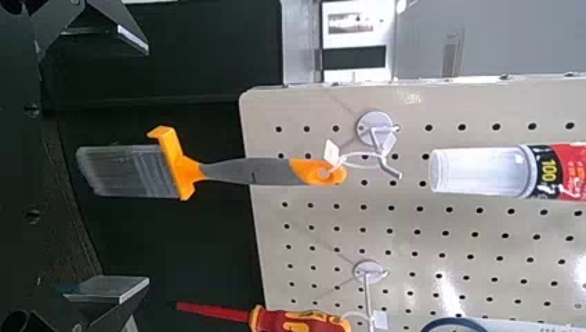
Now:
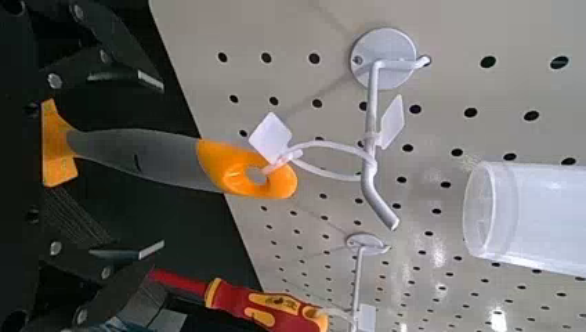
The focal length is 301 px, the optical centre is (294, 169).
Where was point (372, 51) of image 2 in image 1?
[369, 123]
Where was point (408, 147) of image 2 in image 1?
[393, 182]
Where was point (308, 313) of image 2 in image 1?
[334, 319]
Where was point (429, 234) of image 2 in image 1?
[415, 254]
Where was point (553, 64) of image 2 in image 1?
[459, 128]
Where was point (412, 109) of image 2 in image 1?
[393, 156]
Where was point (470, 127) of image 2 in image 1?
[427, 166]
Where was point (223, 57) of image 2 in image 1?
[279, 129]
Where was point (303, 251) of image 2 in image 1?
[317, 289]
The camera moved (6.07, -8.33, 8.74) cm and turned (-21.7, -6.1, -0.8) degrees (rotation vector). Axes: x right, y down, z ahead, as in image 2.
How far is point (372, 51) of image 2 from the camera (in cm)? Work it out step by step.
In image 1: (369, 123)
Lens distortion: small
With the camera's turn undone = (369, 123) rotated by (21.7, 6.1, 0.8) degrees = (420, -10)
Disparity in y = -10 − 51 = -61 px
Pixels from centre = -10 − 169 = -179 px
Depth = (focal length × move down − pixels from centre × move ahead) ÷ disparity = (301 × (-8.33) − (-179) × 8.74) ÷ (-61) = (-2507.33 − (-1564.46)) ÷ (-61) = -942.87 ÷ (-61) = 15.5 cm
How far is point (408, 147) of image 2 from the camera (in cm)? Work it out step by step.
In image 1: (393, 182)
Lens distortion: small
With the camera's turn undone = (393, 182) rotated by (21.7, 6.1, 0.8) degrees = (438, 64)
Disparity in y = 64 − 147 = -83 px
Pixels from centre = 64 − 169 = -105 px
Depth = (focal length × move down − pixels from centre × move ahead) ÷ disparity = (301 × (-8.33) − (-105) × 8.74) ÷ (-83) = (-2507.33 − (-917.7)) ÷ (-83) = -1589.63 ÷ (-83) = 19.2 cm
